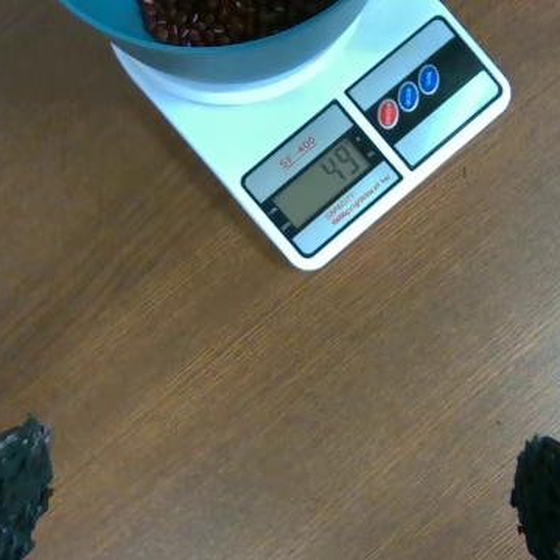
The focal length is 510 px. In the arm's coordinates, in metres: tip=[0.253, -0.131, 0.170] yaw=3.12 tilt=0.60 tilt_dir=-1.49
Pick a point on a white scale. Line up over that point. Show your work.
White scale: at (319, 140)
Spot straight below the gripper: (314, 389)
Offset right in the image ≈ 0.004 m
Offset up in the image ≈ 0.130 m
Image right, in the arm's axes = (cos(yaw), sin(yaw)) = (cos(3.12), sin(3.12)) = (-1.000, 0.022)
Image up, in the arm's axes = (-sin(yaw), cos(yaw)) = (-0.022, -1.000)
Move = offset right × image right + offset up × image up = 0.004 × (-1.000, 0.022) + 0.130 × (-0.022, -1.000) = (-0.007, -0.130) m
Target = tip + move = (0.253, -0.131) + (-0.007, -0.130) = (0.246, -0.261) m
Distance to move = √((-0.007)² + (-0.130)²) = 0.130 m
Lined up before the move (within 0.02 m)? 0.130 ≥ 0.02, so no
